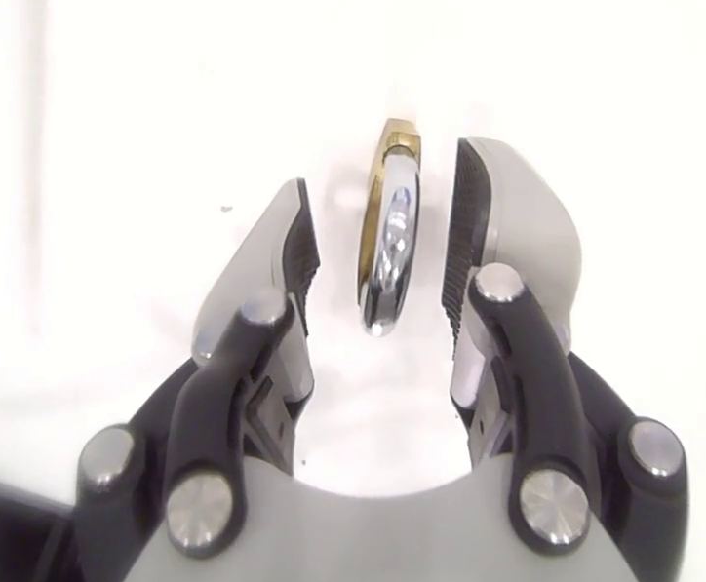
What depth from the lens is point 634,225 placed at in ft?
0.466

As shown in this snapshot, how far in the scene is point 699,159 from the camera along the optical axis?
0.131m

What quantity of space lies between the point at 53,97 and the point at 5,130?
0.066ft

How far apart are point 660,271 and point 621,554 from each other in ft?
0.373

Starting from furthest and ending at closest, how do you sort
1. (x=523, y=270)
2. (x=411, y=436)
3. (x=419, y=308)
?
(x=411, y=436) > (x=419, y=308) > (x=523, y=270)

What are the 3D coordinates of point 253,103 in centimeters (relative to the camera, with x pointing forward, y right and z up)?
(13.5, -3.0, 5.5)

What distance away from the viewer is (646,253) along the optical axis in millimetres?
146

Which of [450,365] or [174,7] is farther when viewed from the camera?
[450,365]

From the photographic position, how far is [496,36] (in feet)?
0.396

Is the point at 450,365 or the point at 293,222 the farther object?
the point at 450,365

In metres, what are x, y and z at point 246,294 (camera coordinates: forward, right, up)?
(0.096, -0.021, -0.001)

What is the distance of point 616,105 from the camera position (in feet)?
0.414

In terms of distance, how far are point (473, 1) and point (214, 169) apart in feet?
0.303

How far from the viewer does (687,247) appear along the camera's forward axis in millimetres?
144

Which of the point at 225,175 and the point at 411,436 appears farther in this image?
the point at 411,436

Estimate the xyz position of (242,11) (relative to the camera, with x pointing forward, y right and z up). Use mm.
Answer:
(123, -32, 79)

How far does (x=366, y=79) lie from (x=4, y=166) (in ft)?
0.387

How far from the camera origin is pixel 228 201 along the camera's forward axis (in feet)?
0.488

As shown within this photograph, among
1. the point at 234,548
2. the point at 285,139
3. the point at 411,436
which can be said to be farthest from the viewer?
the point at 411,436

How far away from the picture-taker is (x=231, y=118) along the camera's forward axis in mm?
137

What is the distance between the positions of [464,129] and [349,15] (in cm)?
4.7

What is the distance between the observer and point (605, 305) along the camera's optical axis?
15.5 cm

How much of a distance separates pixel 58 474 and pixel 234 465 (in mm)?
169
